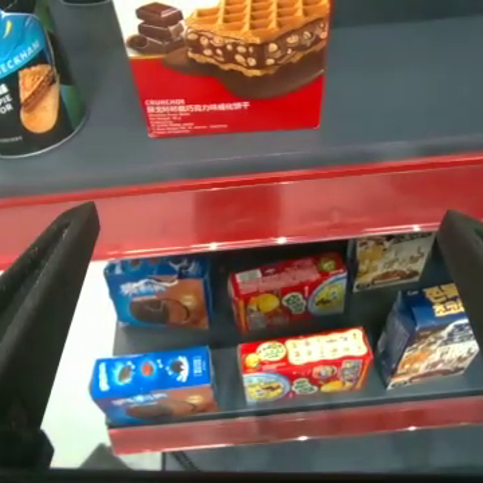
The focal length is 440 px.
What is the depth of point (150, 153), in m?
0.24
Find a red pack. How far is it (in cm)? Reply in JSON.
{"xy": [289, 290], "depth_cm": 56.4}
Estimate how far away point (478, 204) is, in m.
0.24
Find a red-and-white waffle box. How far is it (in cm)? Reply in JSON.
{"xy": [227, 61], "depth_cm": 21.0}
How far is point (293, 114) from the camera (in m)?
0.24
